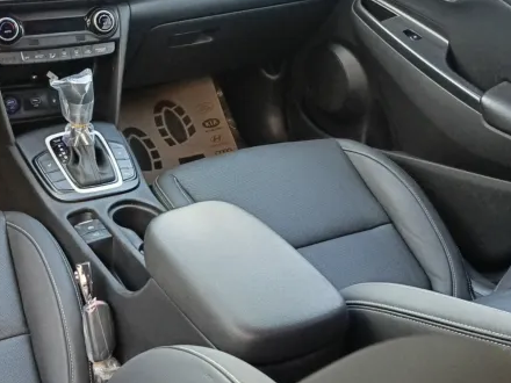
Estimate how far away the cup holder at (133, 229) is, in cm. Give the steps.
Endpoints: (154, 207), (136, 249)
True span ≈ 7.6 cm
Span in the image = √((154 - 136)² + (249 - 207)²) = 46 px
Focal length ≈ 770 px
Depth = focal length × true span / span in the image = 770 × 7.6 / 46 = 127.2 cm
